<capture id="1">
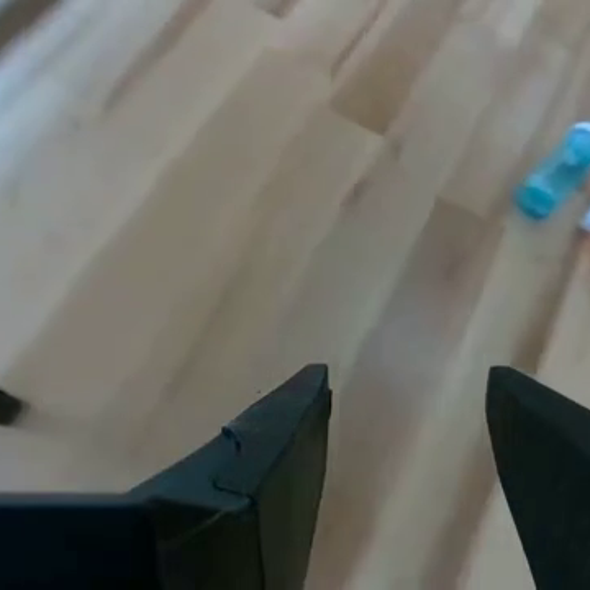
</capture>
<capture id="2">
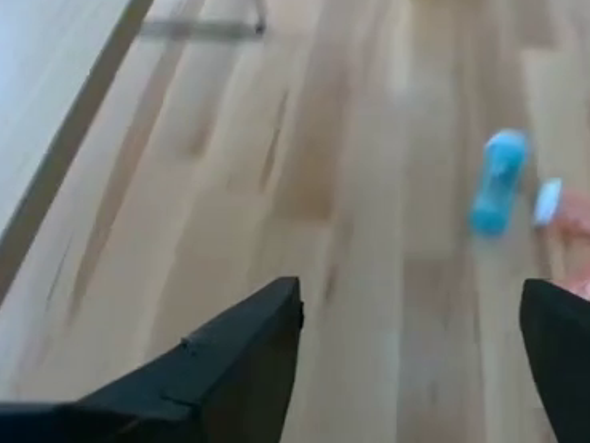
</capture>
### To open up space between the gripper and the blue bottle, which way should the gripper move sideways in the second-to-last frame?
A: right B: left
B

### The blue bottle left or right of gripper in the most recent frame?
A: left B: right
B

